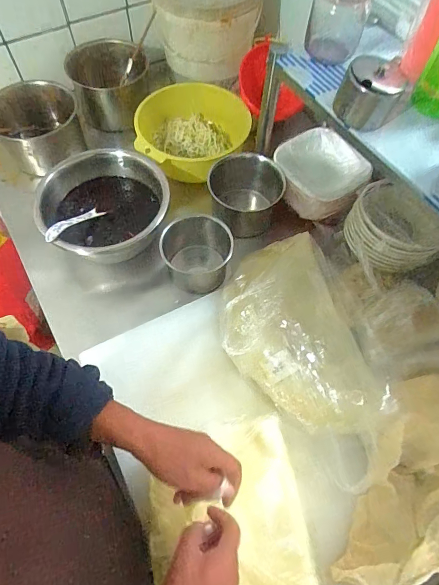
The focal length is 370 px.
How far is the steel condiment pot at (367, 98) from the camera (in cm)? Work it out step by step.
Endpoints: (335, 95), (410, 95)
Physical size ≈ 11.1 cm
Size in pixels = 410 - 335 = 75 px
Depth = focal length * physical size / size in pixels = 370 * 11.1 / 75 = 54.8 cm
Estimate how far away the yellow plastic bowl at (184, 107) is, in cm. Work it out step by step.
Endpoints: (134, 128), (251, 128)
Physical size ≈ 28.6 cm
Size in pixels = 251 - 134 = 117 px
Depth = focal length * physical size / size in pixels = 370 * 28.6 / 117 = 90.4 cm
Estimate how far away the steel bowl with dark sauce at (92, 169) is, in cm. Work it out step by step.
Endpoints: (34, 206), (169, 206)
Physical size ≈ 28.2 cm
Size in pixels = 169 - 34 = 135 px
Depth = focal length * physical size / size in pixels = 370 * 28.2 / 135 = 77.3 cm
